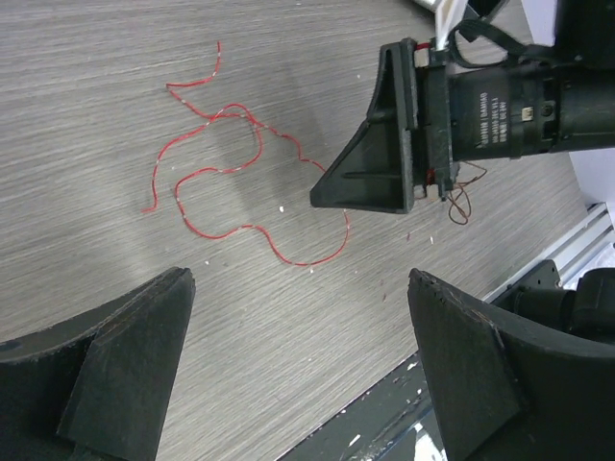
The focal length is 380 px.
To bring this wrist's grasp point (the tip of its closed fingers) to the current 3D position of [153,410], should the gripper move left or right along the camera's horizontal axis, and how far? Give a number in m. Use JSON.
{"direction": "left", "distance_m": 0.042}

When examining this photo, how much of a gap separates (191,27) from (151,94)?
2.84 inches

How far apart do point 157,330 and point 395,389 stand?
12.55 inches

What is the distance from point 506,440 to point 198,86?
31.1cm

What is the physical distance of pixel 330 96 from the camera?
37.3 centimetres

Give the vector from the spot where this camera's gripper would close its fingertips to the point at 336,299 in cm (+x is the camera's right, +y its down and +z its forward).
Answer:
(3.0, 4.4, 20.2)

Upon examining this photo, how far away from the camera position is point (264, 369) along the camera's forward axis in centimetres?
31.0

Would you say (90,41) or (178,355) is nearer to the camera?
(178,355)

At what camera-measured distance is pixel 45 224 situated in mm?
247

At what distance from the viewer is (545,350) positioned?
7.1 centimetres

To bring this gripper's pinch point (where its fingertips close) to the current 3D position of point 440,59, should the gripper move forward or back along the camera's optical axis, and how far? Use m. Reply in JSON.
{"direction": "forward", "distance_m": 0.059}

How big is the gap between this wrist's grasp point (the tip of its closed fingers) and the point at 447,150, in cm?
13.1

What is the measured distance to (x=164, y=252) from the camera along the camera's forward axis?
282mm

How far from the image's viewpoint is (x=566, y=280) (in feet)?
1.81

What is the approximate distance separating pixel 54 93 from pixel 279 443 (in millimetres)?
314

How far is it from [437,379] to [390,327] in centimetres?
26.9

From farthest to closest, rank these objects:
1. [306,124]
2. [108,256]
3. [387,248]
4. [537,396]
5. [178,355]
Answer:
[387,248] → [306,124] → [108,256] → [178,355] → [537,396]

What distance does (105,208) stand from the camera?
26.5cm

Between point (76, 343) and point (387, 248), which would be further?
point (387, 248)

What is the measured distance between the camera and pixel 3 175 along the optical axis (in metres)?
0.24

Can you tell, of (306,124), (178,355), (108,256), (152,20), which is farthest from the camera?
(306,124)

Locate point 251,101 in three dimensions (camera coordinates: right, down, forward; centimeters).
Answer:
(-5.0, -11.5, 33.0)

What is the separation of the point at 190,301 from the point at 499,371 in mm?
110

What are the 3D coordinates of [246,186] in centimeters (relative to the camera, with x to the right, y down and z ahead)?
(-5.2, -3.9, 32.0)

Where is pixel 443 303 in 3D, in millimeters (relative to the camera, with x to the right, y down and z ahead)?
(41, 21, 113)

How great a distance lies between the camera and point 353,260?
36.6 cm

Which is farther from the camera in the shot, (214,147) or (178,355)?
(214,147)
